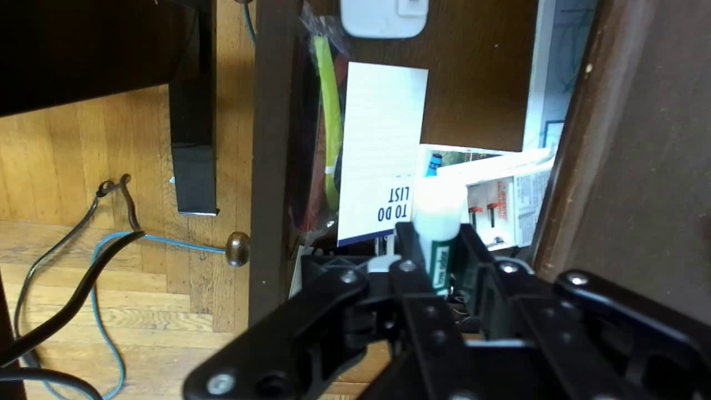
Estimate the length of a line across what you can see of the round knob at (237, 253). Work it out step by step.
Actual size ≈ 2.6 cm
Edges: (237, 231), (237, 266)
Size in pixels = 266 - 231 = 35 px
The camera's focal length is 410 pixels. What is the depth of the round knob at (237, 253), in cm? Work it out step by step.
Depth = focal length · actual size / size in pixels = 410 · 2.6 / 35 = 30.5 cm
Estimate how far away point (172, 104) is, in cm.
68.8
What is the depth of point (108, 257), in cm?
34.6
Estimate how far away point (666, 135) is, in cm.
22.1
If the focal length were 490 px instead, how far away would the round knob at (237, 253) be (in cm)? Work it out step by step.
Depth = focal length · actual size / size in pixels = 490 · 2.6 / 35 = 36.4 cm
